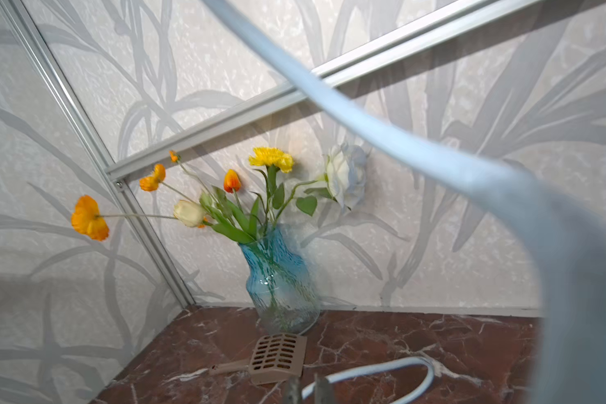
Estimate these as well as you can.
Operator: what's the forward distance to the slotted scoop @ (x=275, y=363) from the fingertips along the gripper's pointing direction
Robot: About 10.3 inches.
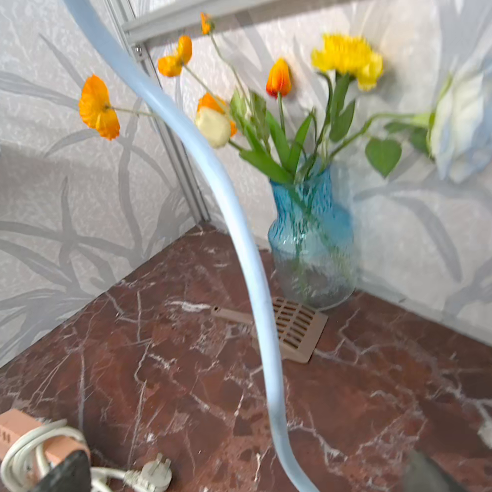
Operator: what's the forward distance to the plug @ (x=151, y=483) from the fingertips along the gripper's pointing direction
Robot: About 6.8 inches.
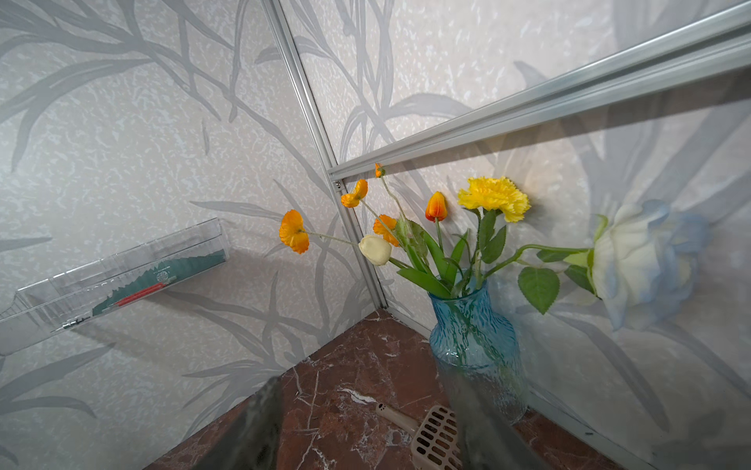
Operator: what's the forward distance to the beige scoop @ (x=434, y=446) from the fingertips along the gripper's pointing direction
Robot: About 5.7 inches.
